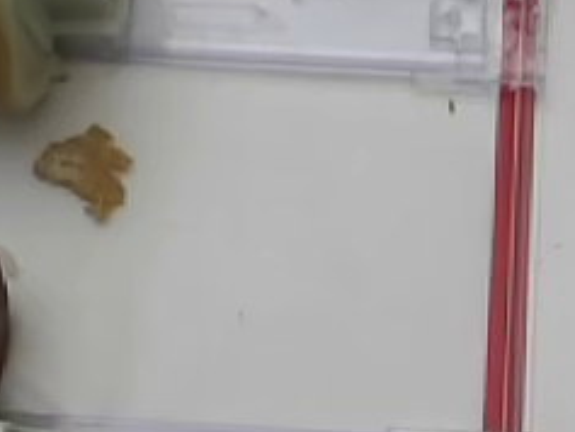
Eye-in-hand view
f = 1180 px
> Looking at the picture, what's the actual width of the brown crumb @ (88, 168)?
approx. 24 millimeters
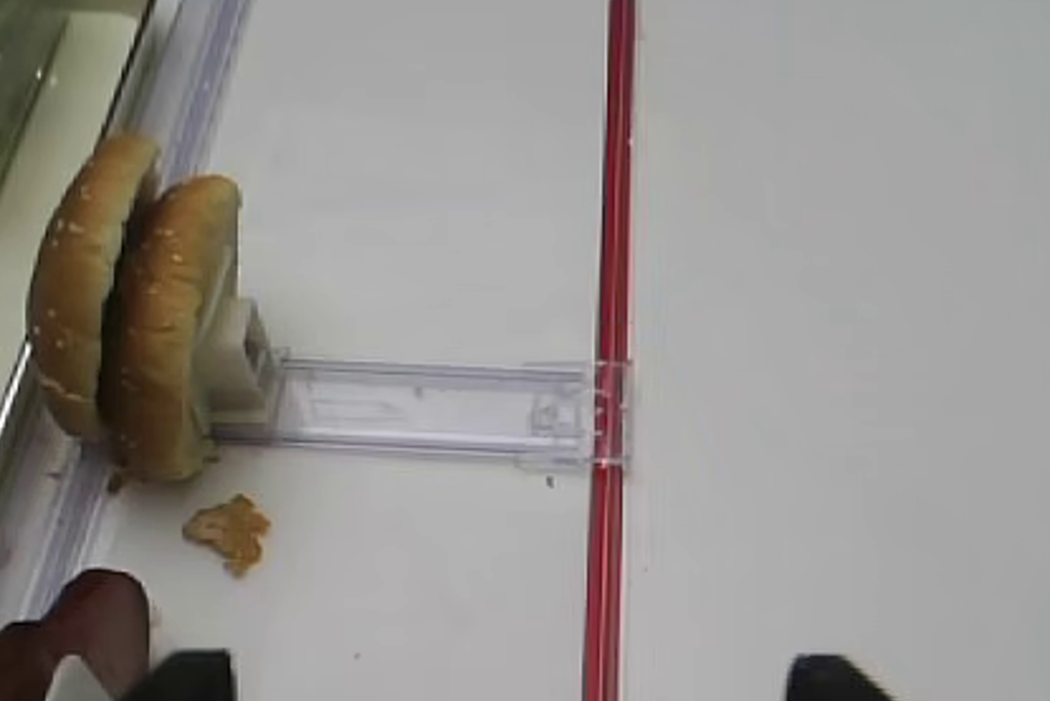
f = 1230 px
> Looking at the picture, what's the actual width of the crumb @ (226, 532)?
approx. 24 millimeters
